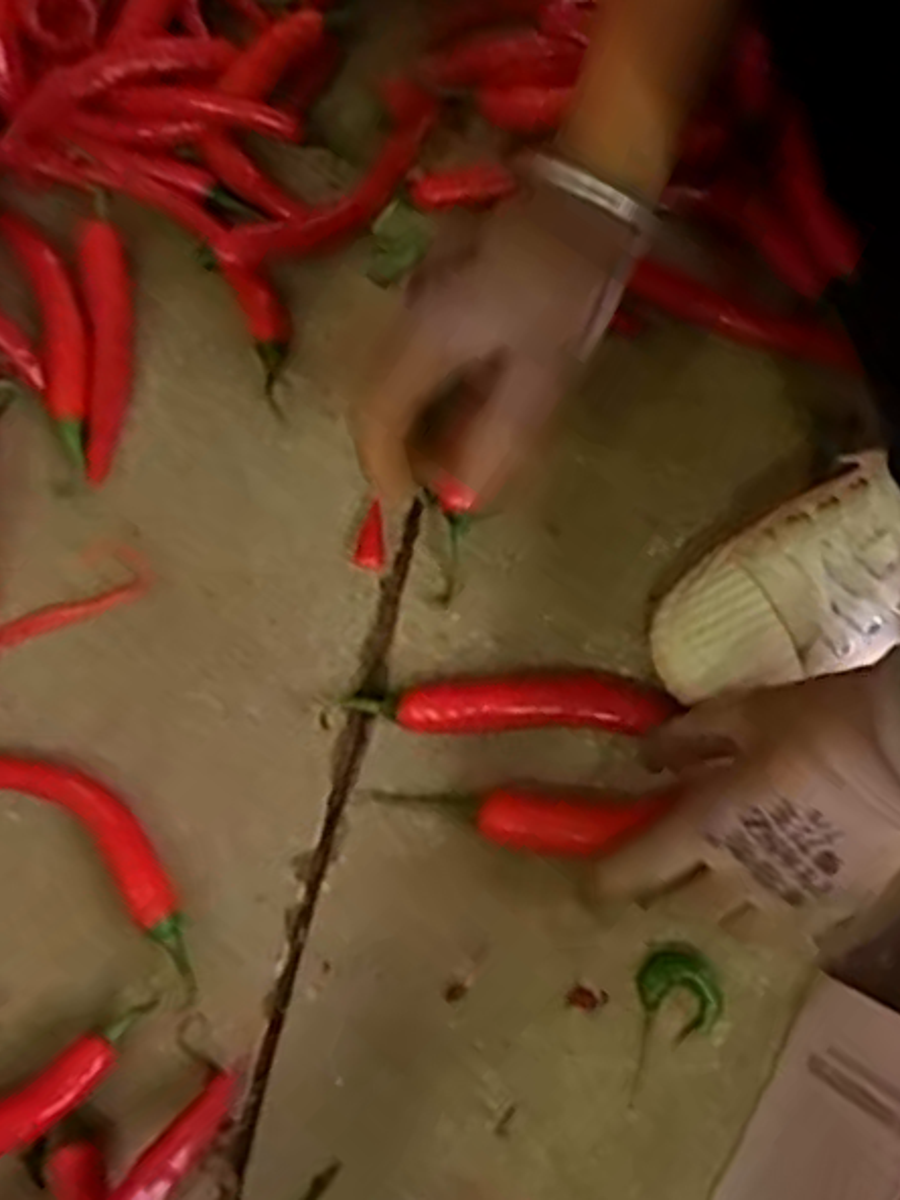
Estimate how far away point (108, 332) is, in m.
0.53
